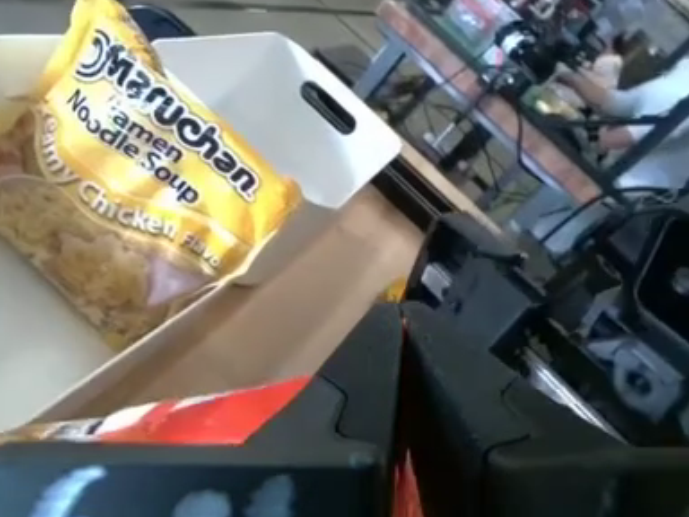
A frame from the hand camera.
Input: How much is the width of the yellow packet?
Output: 11 centimeters
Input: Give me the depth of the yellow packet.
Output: 24 centimeters
